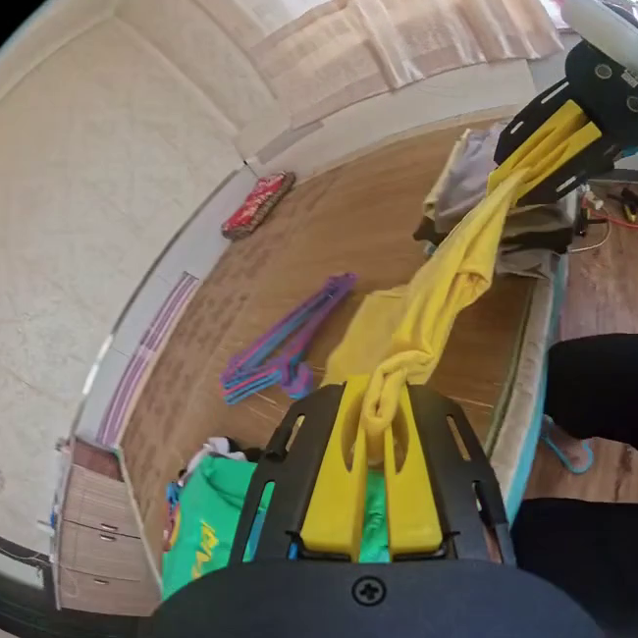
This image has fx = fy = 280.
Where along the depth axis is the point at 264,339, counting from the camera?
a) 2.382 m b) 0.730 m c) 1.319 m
b
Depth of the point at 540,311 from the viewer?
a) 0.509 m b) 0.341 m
b
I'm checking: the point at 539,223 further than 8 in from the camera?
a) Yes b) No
a
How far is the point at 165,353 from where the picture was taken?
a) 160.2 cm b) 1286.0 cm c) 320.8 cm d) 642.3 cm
a
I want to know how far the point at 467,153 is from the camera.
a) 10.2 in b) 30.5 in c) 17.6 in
c
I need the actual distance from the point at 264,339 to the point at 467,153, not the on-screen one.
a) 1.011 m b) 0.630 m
b
